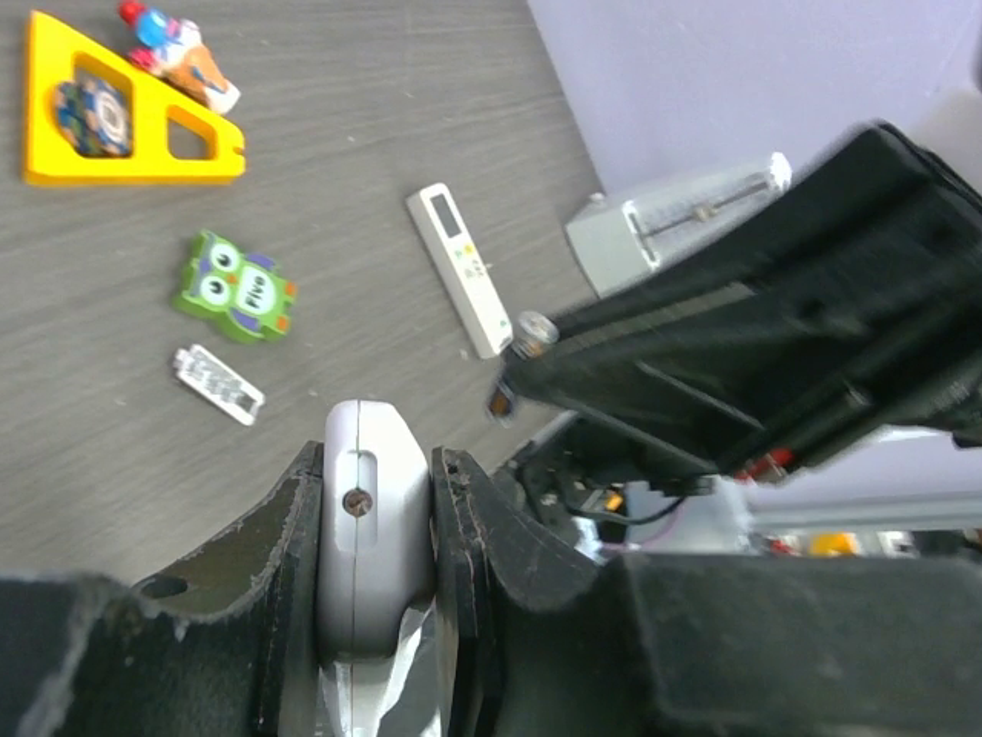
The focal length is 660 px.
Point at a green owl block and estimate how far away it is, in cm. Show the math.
Pixel: (232, 292)
Endpoints: (184, 269), (287, 314)
Apparent span = √((287 − 184)² + (314 − 269)²) = 112 px
Actual span ≈ 6.8 cm
Depth = focal length × actual span / apparent span = 660 × 6.8 / 112 = 40.1 cm
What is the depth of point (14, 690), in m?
0.030
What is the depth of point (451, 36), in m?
0.644
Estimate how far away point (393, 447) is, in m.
0.120
